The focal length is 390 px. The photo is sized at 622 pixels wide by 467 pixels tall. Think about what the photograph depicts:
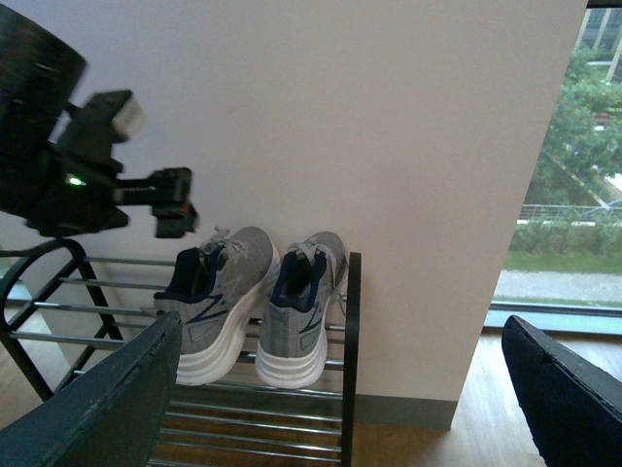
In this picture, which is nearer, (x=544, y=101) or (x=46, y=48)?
(x=46, y=48)

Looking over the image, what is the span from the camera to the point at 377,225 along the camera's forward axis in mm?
606

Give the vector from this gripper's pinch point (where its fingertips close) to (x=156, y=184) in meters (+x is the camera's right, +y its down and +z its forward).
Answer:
(-0.143, -0.069, 0.237)

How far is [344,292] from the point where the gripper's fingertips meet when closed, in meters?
0.476

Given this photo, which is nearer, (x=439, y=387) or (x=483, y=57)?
(x=483, y=57)

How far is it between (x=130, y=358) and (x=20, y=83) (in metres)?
0.255

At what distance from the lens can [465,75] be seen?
19.05 inches

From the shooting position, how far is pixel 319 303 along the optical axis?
452mm

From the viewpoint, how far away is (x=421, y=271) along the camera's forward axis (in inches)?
25.46

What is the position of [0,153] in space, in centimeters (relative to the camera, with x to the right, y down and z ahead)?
(-20.2, -5.5, 25.0)

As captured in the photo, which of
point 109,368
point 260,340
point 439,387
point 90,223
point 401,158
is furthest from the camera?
point 439,387

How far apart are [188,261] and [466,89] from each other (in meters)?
0.415

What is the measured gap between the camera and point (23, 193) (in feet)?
0.874

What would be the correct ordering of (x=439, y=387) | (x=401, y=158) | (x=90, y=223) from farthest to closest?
(x=439, y=387) > (x=401, y=158) > (x=90, y=223)

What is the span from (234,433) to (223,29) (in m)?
0.829

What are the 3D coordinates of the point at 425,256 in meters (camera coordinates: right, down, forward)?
(0.185, 0.030, 0.629)

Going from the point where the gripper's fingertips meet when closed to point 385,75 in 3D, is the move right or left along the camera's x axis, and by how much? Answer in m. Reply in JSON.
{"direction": "right", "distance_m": 0.086}

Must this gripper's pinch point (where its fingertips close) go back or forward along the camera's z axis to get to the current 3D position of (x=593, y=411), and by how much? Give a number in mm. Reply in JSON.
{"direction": "back", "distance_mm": 29}

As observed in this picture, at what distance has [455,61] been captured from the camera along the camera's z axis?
0.476m

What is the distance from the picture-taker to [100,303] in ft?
2.342

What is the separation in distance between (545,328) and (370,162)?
0.941 m

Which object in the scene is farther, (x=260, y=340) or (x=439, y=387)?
(x=439, y=387)

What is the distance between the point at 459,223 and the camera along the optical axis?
0.594 m

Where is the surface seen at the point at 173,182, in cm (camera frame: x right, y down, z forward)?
(-12.1, -4.9, 33.9)

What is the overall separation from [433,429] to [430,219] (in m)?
0.608

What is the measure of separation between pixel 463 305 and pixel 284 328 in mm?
410

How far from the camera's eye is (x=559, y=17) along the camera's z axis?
440mm
